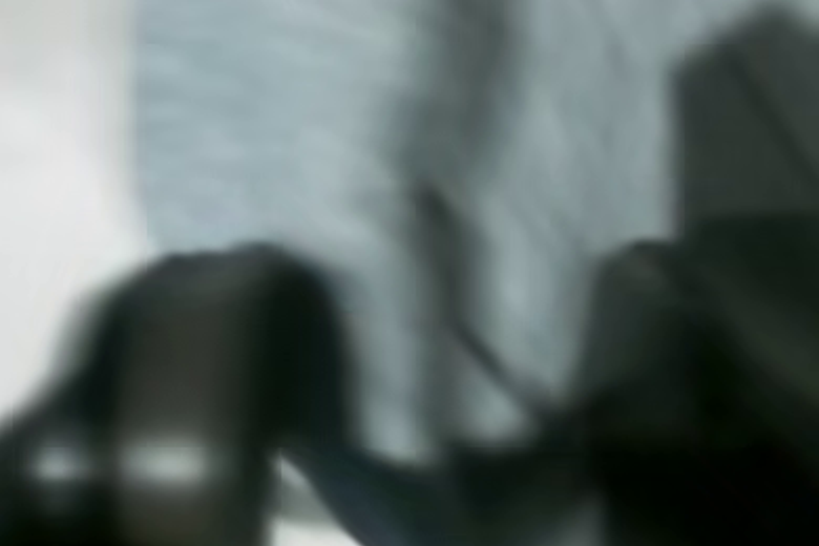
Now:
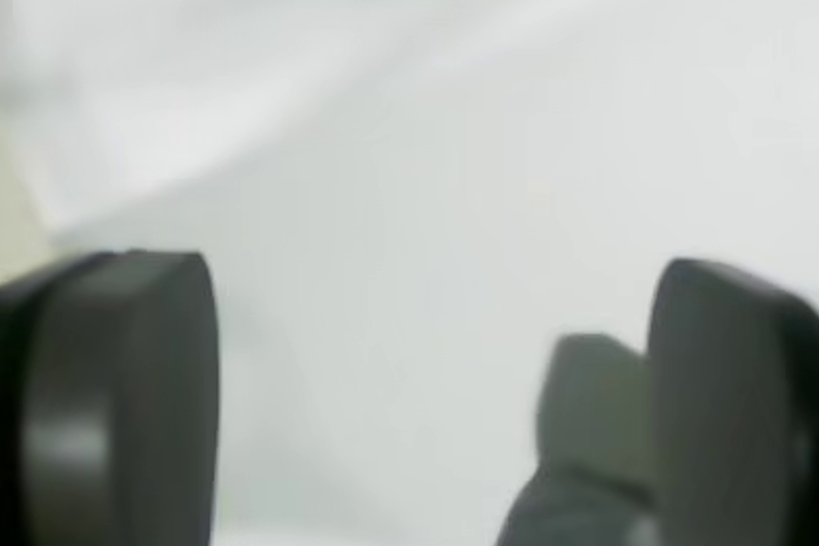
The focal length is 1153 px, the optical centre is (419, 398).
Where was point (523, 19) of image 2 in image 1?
out of view
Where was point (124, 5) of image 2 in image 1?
out of view
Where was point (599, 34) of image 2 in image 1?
out of view
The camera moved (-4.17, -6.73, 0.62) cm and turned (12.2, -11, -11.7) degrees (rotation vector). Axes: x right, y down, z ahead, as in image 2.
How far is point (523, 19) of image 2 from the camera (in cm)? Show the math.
In image 1: out of view, so can't triangulate
Depth ~ 21.1 cm
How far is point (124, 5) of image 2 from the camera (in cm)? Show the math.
In image 1: out of view, so can't triangulate
Depth ~ 26.5 cm
